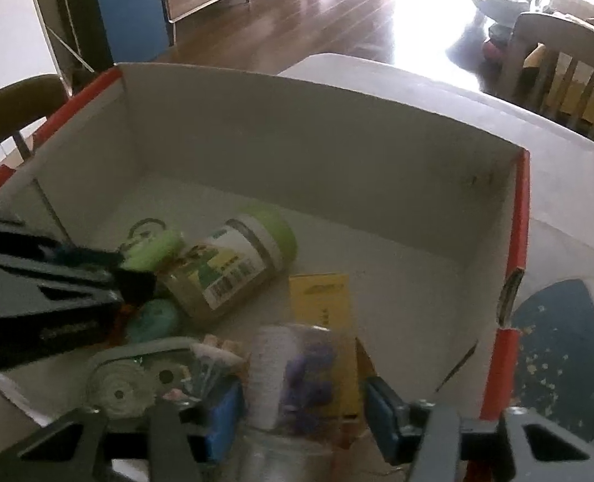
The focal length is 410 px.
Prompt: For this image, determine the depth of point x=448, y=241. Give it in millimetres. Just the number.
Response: 270

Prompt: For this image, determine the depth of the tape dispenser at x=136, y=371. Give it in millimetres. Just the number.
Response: 210

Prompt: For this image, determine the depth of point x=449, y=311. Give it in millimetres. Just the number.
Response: 258

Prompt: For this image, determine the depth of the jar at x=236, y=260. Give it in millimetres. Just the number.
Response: 235

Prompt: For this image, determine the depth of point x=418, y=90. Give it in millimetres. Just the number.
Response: 438

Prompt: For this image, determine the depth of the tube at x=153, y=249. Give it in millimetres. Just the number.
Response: 232

